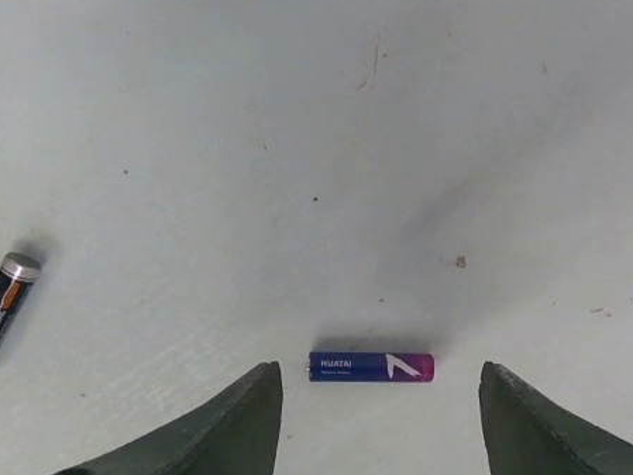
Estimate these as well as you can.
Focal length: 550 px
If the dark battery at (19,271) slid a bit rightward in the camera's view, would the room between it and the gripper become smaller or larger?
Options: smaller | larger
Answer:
smaller
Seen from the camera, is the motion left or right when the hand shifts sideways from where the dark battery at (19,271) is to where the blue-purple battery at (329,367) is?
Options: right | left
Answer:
right
